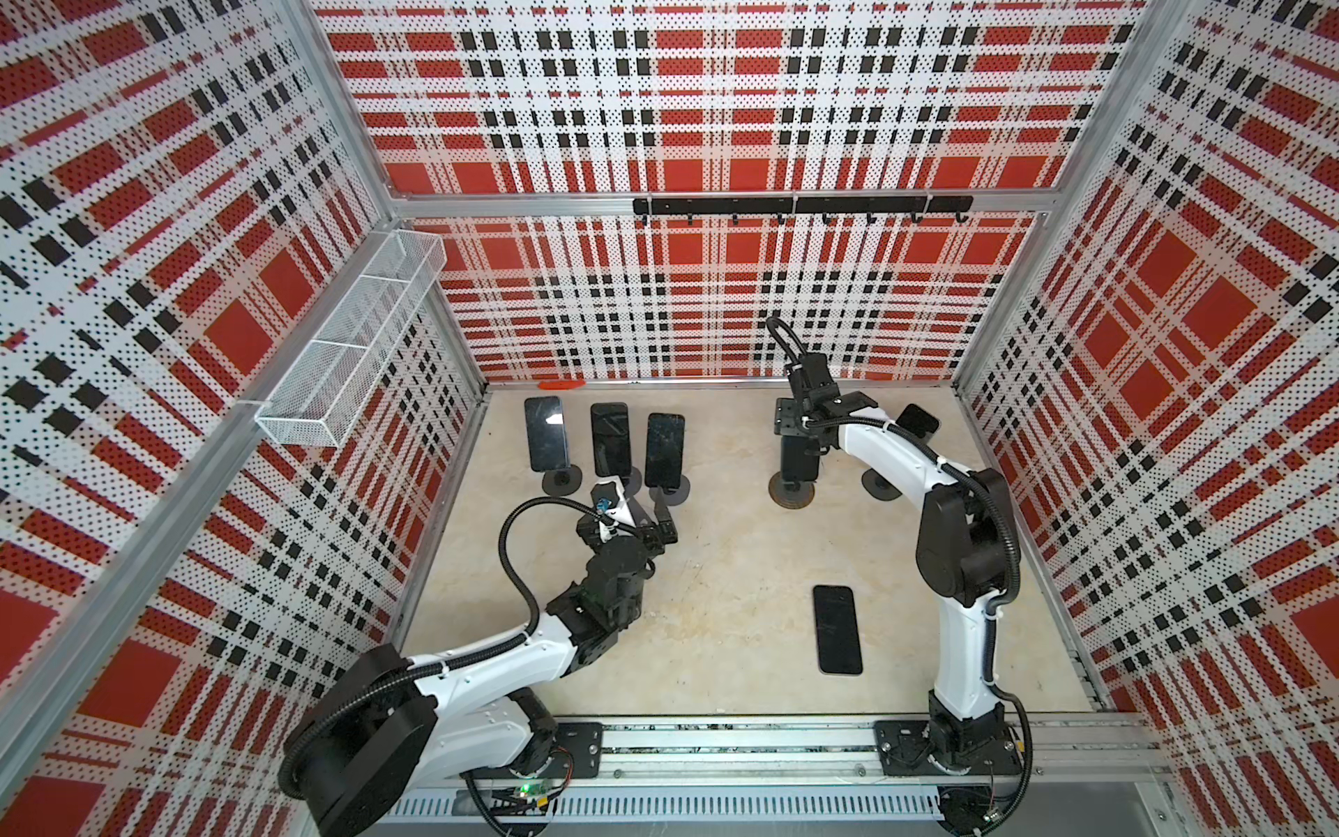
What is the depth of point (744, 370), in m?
1.27
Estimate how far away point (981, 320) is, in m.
1.13
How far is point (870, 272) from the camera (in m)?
1.05
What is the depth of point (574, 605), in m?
0.64
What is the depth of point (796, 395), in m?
0.80
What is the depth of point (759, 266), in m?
1.04
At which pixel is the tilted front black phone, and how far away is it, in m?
(838, 643), 0.843 m
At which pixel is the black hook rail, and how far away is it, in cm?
(916, 206), 89.4 cm
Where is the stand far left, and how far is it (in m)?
(558, 482), 1.052 m
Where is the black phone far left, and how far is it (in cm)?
(540, 413), 99.2 cm
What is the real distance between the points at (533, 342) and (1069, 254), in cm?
109.1
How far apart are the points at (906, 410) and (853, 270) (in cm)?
31.5
